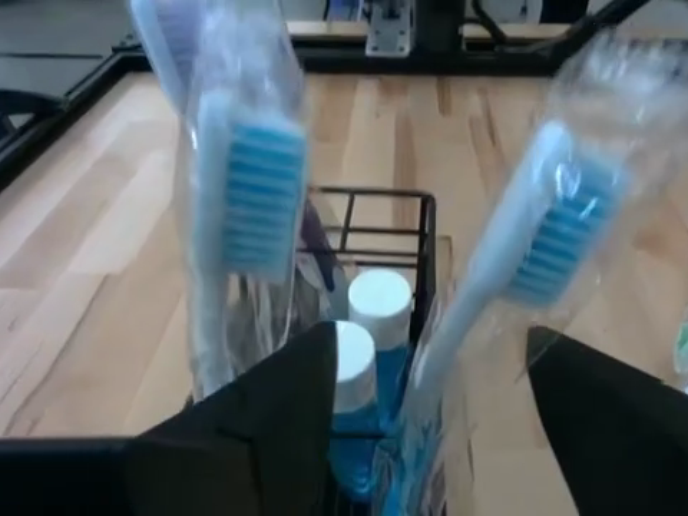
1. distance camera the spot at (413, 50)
approx. 20.9 inches
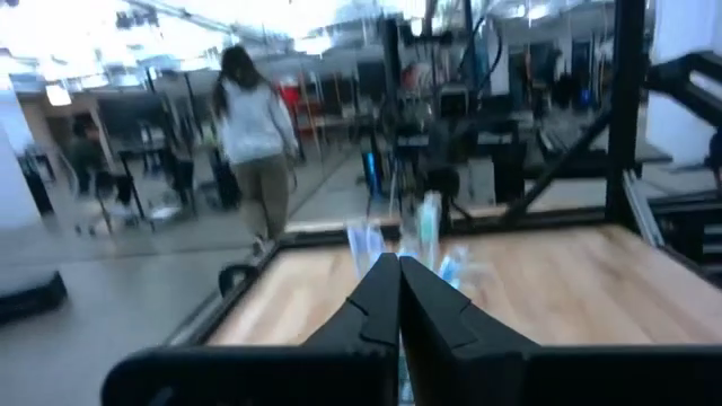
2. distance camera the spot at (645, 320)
approx. 17.0 inches
